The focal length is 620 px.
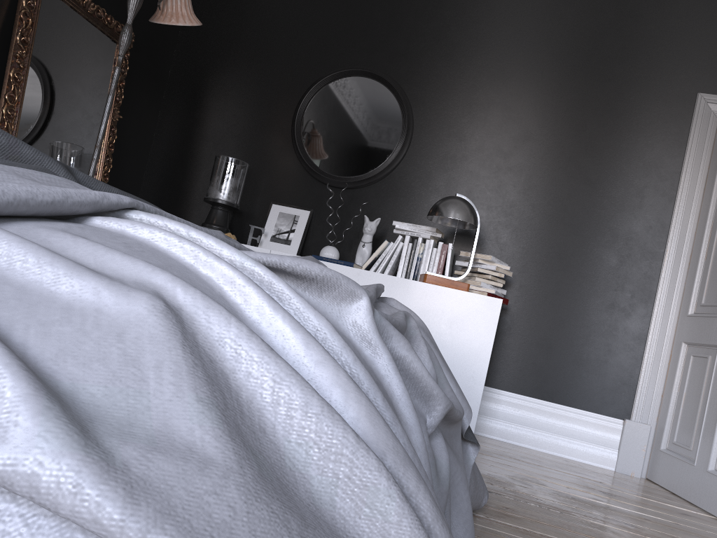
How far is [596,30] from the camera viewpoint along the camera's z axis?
169 inches

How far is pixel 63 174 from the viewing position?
3.65ft

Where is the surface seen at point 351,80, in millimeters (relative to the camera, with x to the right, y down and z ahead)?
(-55, -1489, 4613)

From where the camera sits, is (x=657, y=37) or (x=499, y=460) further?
(x=657, y=37)

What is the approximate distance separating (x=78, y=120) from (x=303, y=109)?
61.6 inches

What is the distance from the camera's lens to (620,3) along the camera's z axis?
4.27m

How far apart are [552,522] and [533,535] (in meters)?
0.26

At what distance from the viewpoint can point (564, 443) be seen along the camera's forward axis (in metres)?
4.04

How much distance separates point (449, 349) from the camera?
365 cm

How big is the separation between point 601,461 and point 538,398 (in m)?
0.54

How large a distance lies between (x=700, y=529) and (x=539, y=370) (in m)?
1.44

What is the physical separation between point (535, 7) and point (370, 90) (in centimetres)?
129

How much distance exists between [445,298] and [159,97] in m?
2.90

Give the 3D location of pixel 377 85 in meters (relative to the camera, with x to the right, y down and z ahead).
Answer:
(0.14, -1.44, 4.56)

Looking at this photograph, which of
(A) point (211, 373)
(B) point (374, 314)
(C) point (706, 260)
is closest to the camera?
(A) point (211, 373)

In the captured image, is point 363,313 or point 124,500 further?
point 363,313

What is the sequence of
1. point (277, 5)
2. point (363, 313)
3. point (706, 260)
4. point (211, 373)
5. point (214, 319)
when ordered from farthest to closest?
point (277, 5)
point (706, 260)
point (363, 313)
point (214, 319)
point (211, 373)

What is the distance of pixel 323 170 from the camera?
459 cm

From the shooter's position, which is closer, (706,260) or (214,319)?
(214,319)

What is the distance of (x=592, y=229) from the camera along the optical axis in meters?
4.17

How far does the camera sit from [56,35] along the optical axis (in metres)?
3.73

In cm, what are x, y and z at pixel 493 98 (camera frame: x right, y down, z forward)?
(96, -130, 440)

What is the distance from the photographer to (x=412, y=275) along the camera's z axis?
4.05 meters
